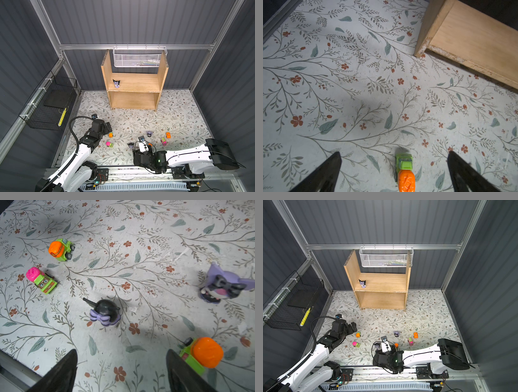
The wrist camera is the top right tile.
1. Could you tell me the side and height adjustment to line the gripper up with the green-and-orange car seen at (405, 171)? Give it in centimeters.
1.8cm right and 8.5cm down
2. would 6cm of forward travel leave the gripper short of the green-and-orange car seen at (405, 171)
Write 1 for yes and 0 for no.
0
